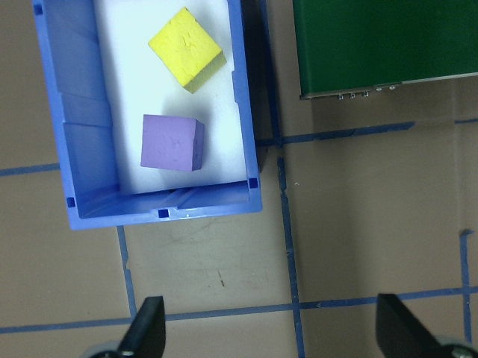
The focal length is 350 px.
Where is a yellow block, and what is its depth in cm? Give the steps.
Location: (187, 50)
Edges: (167, 67), (208, 33)
Apparent size = √((208 - 167)² + (67 - 33)²) = 53 px
True size ≈ 5.8 cm
Depth = focal length · true size / apparent size = 350 · 5.8 / 53 = 38.3 cm
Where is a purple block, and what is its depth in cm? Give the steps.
Location: (172, 141)
Edges: (170, 170), (174, 116)
Apparent size = √((174 - 170)² + (170 - 116)²) = 54 px
True size ≈ 6.2 cm
Depth = focal length · true size / apparent size = 350 · 6.2 / 54 = 40.2 cm
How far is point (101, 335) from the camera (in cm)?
52.6
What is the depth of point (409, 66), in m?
0.384
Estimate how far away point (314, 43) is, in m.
0.388
